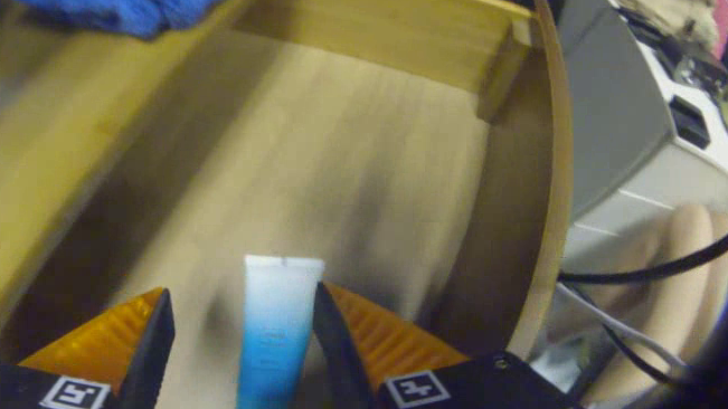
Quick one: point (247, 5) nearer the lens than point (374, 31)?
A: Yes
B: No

A

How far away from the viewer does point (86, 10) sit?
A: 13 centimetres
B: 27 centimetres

A

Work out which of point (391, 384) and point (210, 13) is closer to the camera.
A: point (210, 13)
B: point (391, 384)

B

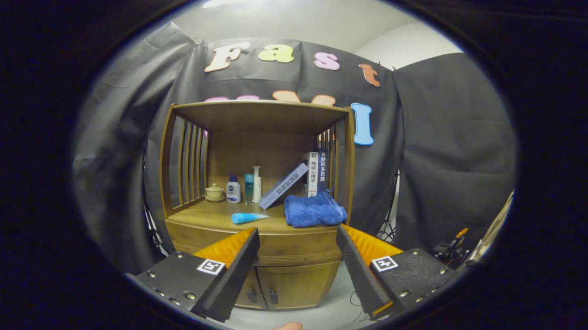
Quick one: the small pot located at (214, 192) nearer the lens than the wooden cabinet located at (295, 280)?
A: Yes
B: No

B

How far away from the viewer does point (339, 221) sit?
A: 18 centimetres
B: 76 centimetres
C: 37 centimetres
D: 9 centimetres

C

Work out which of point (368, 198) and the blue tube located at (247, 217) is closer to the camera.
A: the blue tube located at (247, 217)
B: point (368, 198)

A

